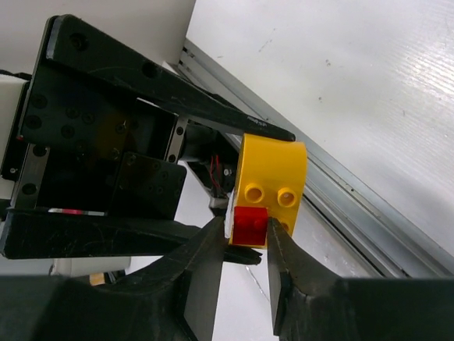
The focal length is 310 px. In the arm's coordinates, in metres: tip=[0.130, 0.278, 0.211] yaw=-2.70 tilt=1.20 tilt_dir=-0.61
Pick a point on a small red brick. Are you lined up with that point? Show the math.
Small red brick: at (250, 225)
Where the gripper would land if lowered vertically: (424, 217)
Gap right in the image ≈ 0.006 m (measured in the arm's xy plane; from this camera angle, the point appears left of the landing spot)
Gap up in the image ≈ -0.001 m
Image right, in the arm's axes = (cos(yaw), sin(yaw)) = (cos(-2.70), sin(-2.70)) = (-0.904, -0.427)
Image up, in the arm's axes = (-sin(yaw), cos(yaw)) = (0.427, -0.904)
Move = gap right · image right + gap up · image up = 0.006 · (-0.904, -0.427) + (-0.001) · (0.427, -0.904) = (-0.006, -0.002) m
Goal = tip + move = (0.130, 0.278) + (-0.006, -0.002) = (0.124, 0.276) m
Length of the move = √((-0.006)² + (-0.002)²) = 0.006 m
Lined up (within 0.02 m)? 0.006 < 0.02, so yes
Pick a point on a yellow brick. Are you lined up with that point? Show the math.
Yellow brick: at (273, 175)
Where the gripper would land if lowered vertically: (424, 217)
Gap right in the image ≈ 0.011 m (measured in the arm's xy plane; from this camera angle, the point appears left of the landing spot)
Gap up in the image ≈ 0.024 m
Image right, in the arm's axes = (cos(yaw), sin(yaw)) = (cos(-2.70), sin(-2.70)) = (-0.904, -0.427)
Image up, in the arm's axes = (-sin(yaw), cos(yaw)) = (0.427, -0.904)
Move = gap right · image right + gap up · image up = 0.011 · (-0.904, -0.427) + 0.024 · (0.427, -0.904) = (0.000, -0.026) m
Goal = tip + move = (0.130, 0.278) + (0.000, -0.026) = (0.130, 0.252) m
Length of the move = √(0.000² + (-0.026)²) = 0.026 m
Lined up (within 0.02 m)? 0.026 ≥ 0.02, so no
